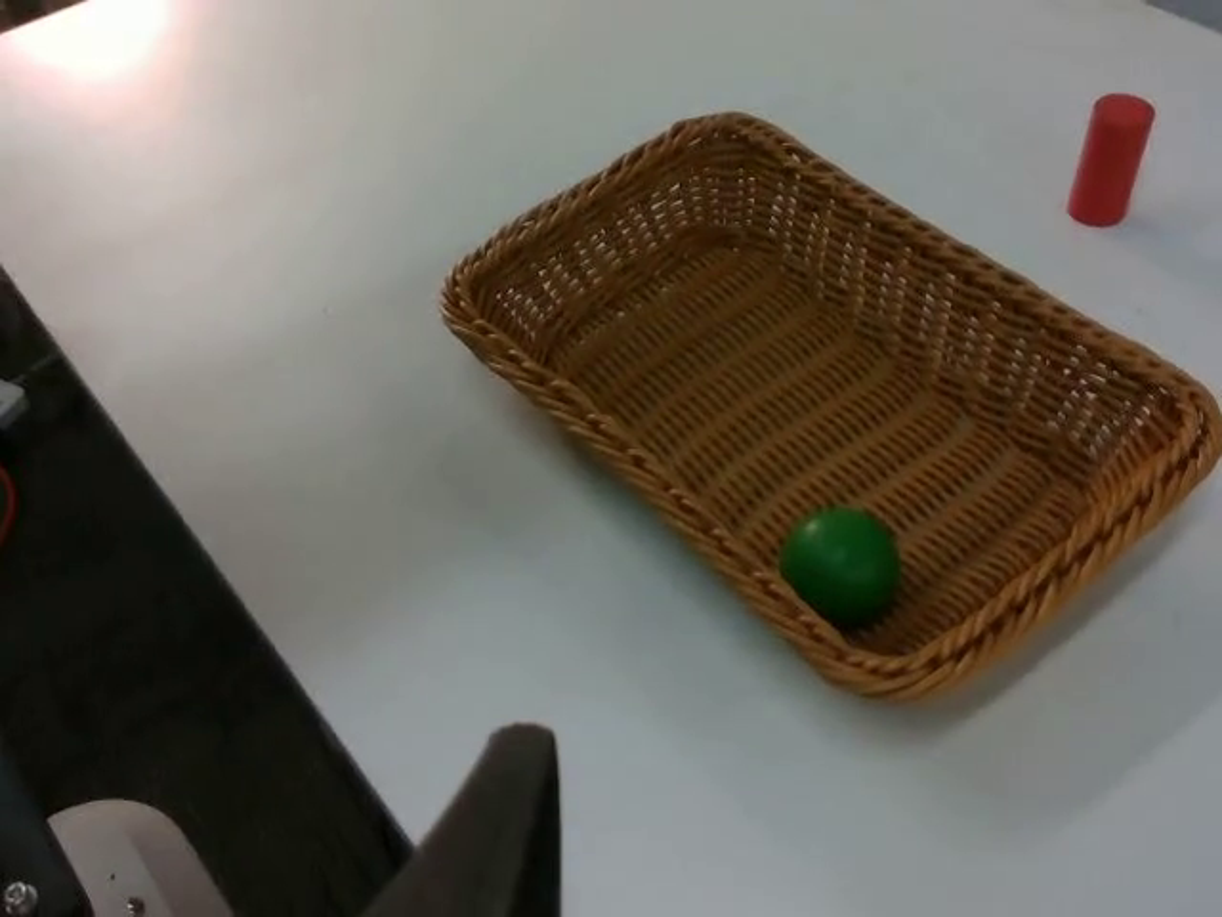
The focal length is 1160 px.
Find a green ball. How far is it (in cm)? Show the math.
Pixel: (837, 554)
Edge pixels: (802, 521), (887, 606)
Size in pixels = sqrt((887 - 802)**2 + (606 - 521)**2) = 120 px
Actual size ~ 4.6 cm
Depth = focal length * actual size / size in pixels = 1160 * 4.6 / 120 = 44.5 cm
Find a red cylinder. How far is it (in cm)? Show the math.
Pixel: (1121, 119)
Edge pixels: (1090, 225), (1128, 97)
Size in pixels = sqrt((1128 - 1090)**2 + (225 - 97)**2) = 134 px
Actual size ~ 6.6 cm
Depth = focal length * actual size / size in pixels = 1160 * 6.6 / 134 = 57.1 cm
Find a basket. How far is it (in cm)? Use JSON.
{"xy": [770, 344], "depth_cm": 56.3}
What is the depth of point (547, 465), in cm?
53.1
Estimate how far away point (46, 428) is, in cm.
159.0
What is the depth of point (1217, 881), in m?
0.388
